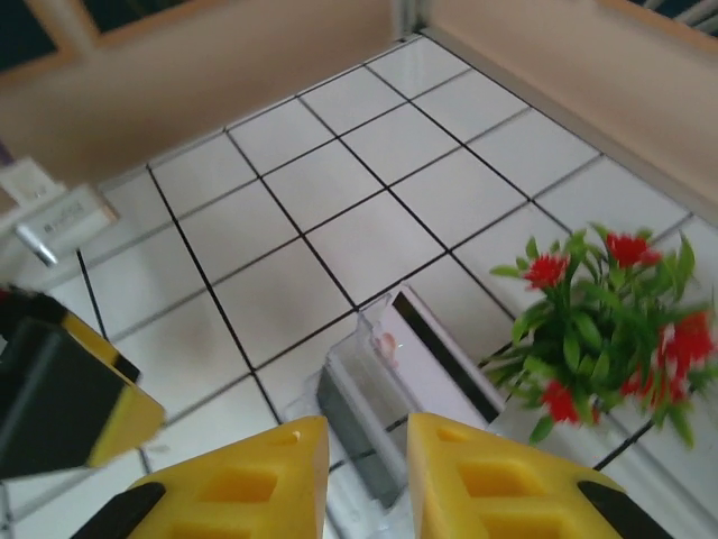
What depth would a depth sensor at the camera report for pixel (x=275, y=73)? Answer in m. 0.593 meters
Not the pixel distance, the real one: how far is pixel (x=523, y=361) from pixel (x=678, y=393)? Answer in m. 0.076 meters
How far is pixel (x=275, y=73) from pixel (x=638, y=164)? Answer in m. 0.450 meters
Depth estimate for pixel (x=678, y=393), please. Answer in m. 0.218 meters
